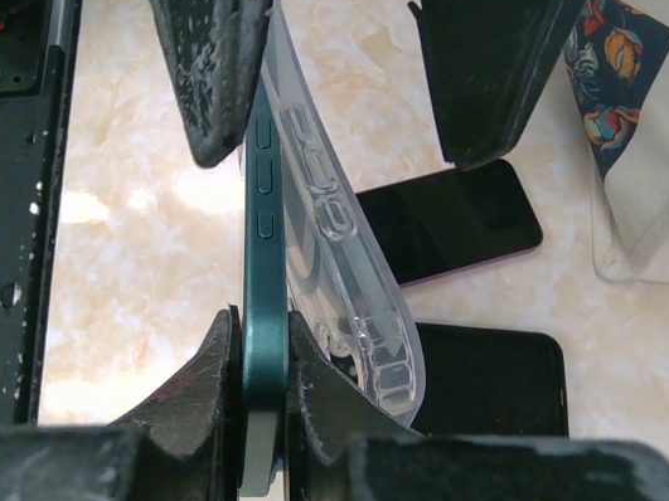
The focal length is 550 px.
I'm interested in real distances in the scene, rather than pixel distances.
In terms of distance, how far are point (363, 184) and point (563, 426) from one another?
198 mm

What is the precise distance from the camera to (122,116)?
40.3cm

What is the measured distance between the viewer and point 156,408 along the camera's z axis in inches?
3.17

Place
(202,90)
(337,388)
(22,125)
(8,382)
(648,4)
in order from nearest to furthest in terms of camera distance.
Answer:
(202,90), (337,388), (648,4), (8,382), (22,125)

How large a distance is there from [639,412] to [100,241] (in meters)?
0.365

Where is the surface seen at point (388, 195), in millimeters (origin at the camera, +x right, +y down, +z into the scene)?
(36, -38, 380)

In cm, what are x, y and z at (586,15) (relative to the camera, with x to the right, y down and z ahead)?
(13.5, -12.7, 30.6)

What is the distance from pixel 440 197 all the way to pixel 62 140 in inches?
11.11

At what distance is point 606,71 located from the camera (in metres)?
0.315

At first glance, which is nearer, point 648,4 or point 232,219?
point 648,4

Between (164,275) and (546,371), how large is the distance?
25.2 cm

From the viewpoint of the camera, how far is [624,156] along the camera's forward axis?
338 mm

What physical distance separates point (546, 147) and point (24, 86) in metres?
0.394

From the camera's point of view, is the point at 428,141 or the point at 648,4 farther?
the point at 428,141

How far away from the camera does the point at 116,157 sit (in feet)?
1.281

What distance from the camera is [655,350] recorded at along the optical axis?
0.361 m

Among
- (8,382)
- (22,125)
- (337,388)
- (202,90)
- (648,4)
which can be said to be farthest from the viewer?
(22,125)

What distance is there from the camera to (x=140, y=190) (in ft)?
1.255

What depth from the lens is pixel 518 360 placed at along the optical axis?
1.146 feet

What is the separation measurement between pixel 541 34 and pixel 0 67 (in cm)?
44.4

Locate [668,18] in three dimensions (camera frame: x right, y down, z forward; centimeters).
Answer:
(15.3, -10.7, 26.4)

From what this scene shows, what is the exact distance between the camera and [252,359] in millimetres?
96

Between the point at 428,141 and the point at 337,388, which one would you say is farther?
the point at 428,141
